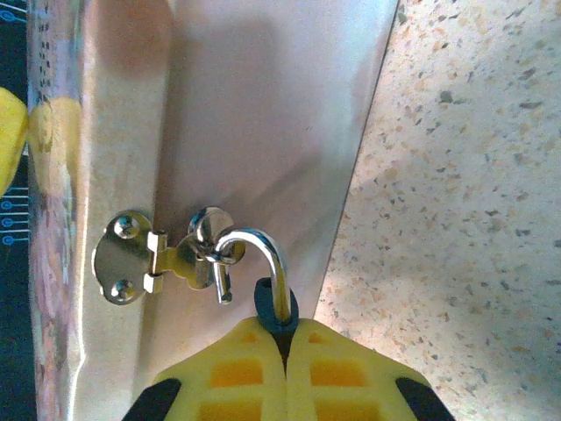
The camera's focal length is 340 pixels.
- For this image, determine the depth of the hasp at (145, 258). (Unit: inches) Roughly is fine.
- The range from the camera to the hasp at (145, 258) is 3 inches.
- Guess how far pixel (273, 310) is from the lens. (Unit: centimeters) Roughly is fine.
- Relative to the camera, pixel (273, 310) sits at a depth of 9 centimeters.
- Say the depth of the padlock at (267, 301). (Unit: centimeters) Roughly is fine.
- Looking through the camera, the padlock at (267, 301) is about 9 centimeters away.
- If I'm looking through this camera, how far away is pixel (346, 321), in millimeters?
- The z-distance from the camera to pixel (346, 321) is 127 millimeters.
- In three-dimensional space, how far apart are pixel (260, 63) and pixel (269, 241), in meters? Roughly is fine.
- Measured point to point, pixel (260, 63) and pixel (269, 241) are 0.04 meters apart.
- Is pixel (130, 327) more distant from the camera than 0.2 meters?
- no
